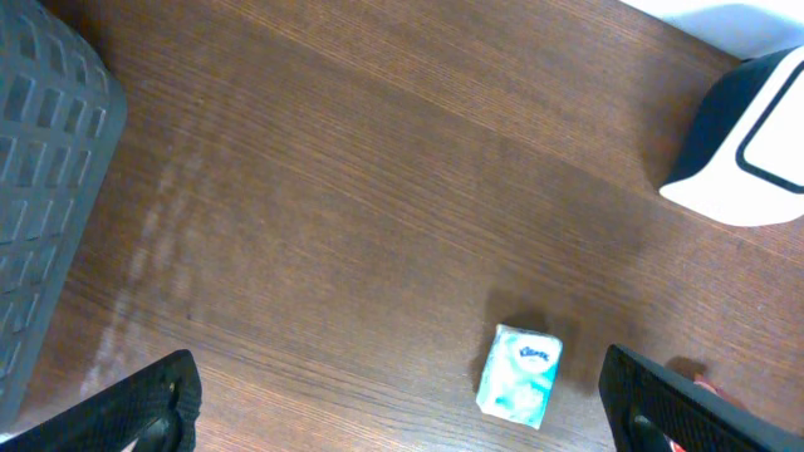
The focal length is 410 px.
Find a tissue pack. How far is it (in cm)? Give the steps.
Pixel: (520, 369)
Endpoints: (506, 418), (532, 331)
Size in pixels = sqrt((532 - 506)^2 + (418 - 331)^2) = 91 px
Real size ≈ 7.6 cm
Distance from the camera = focal length * real size / size in pixels = 410 * 7.6 / 91 = 34.2 cm
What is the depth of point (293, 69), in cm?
34.0
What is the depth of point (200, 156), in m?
0.337
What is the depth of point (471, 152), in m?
0.353
